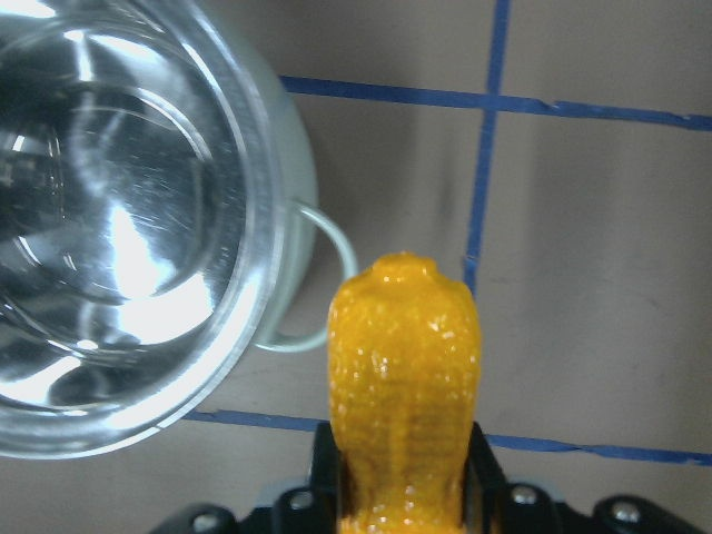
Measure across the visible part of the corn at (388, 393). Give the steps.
Real size ≈ 4.0 cm
Endpoints: (329, 393), (476, 393)
Size in pixels = 476 - 329 = 147 px
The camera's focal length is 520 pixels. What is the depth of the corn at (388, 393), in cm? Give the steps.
Distance from the camera = focal length * real size / size in pixels = 520 * 4.0 / 147 = 14.1 cm
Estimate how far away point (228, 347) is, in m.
0.241
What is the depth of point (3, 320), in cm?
28.0
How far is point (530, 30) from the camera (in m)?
0.326
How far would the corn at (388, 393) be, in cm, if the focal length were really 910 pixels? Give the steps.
Distance from the camera = focal length * real size / size in pixels = 910 * 4.0 / 147 = 24.8 cm
